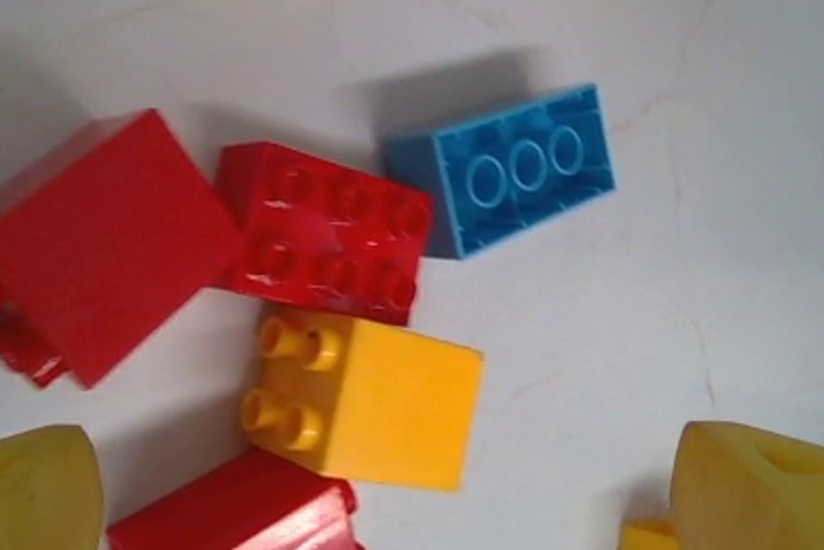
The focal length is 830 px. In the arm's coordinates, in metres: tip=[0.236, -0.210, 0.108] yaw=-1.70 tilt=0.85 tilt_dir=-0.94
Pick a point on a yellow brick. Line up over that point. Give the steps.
Yellow brick: pixel (362, 400)
Going straight down, the gripper lands at: (86, 370)
Gap right in the image ≈ 0.045 m
Gap up in the image ≈ -0.007 m
Image right, in the arm's axes = (cos(yaw), sin(yaw)) = (cos(-1.70), sin(-1.70)) = (-0.129, -0.992)
Image up, in the arm's axes = (-sin(yaw), cos(yaw)) = (0.992, -0.129)
Move = gap right × image right + gap up × image up = 0.045 × (-0.129, -0.992) + (-0.007) × (0.992, -0.129) = (-0.013, -0.044) m
Goal = tip + move = (0.236, -0.210) + (-0.013, -0.044) = (0.223, -0.254) m
Length of the move = √((-0.013)² + (-0.044)²) = 0.046 m
Lined up before moving (within 0.02 m)? 0.046 ≥ 0.02, so no
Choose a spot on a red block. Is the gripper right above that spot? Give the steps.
Red block: pixel (81, 254)
Going straight down, the gripper lands at: (86, 370)
Gap right in the image ≈ -0.013 m
Gap up in the image ≈ 0.024 m
Image right, in the arm's axes = (cos(yaw), sin(yaw)) = (cos(-1.70), sin(-1.70)) = (-0.129, -0.992)
Image up, in the arm's axes = (-sin(yaw), cos(yaw)) = (0.992, -0.129)
Move = gap right × image right + gap up × image up = -0.013 × (-0.129, -0.992) + 0.024 × (0.992, -0.129) = (0.025, 0.010) m
Goal = tip + move = (0.236, -0.210) + (0.025, 0.010) = (0.261, -0.200) m
Length of the move = √(0.025² + 0.010²) = 0.027 m
Lined up (within 0.02 m)? 0.027 ≥ 0.02, so no
